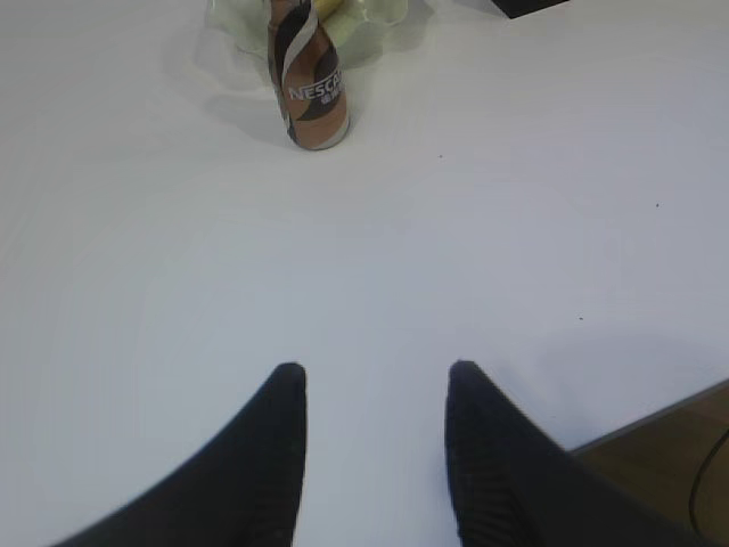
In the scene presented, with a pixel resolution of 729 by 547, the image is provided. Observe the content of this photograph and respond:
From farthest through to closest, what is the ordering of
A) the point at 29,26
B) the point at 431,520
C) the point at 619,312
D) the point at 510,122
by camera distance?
the point at 29,26 > the point at 510,122 > the point at 619,312 > the point at 431,520

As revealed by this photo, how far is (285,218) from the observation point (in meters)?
0.45

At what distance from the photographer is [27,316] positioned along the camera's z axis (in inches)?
16.76

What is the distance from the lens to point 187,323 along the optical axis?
0.40 meters

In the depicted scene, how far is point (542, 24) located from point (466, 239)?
28.7 centimetres

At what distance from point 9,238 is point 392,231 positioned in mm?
325

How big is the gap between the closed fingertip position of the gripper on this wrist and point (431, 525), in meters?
0.22

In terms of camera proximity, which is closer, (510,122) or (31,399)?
(31,399)

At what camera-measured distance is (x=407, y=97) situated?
1.729 ft

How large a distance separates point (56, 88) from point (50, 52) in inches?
3.07

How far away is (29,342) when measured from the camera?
0.41 meters

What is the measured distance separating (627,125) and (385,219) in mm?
216

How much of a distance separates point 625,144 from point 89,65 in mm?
557

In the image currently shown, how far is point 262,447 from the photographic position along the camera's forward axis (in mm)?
84

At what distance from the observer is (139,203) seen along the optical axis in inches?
19.06

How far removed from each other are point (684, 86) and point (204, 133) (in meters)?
0.43

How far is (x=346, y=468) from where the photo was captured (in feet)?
1.08

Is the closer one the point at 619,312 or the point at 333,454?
the point at 333,454

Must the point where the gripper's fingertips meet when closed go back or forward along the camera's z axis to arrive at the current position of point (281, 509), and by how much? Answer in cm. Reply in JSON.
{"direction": "back", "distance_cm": 2.5}

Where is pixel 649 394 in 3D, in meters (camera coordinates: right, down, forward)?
(0.167, 0.082, 0.332)

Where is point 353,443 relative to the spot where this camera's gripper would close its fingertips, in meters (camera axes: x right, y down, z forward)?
(-0.009, 0.081, 0.216)

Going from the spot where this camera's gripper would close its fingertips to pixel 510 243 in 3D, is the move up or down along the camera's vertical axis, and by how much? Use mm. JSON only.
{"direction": "up", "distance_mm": 40}

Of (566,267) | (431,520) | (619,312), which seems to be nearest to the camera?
(431,520)

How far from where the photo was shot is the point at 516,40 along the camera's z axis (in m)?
0.56

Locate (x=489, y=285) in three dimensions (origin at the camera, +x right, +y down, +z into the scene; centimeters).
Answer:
(8.6, 2.1, 39.0)

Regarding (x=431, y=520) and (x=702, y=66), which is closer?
(x=431, y=520)

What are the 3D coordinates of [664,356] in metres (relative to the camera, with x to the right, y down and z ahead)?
(0.182, 0.062, 0.345)
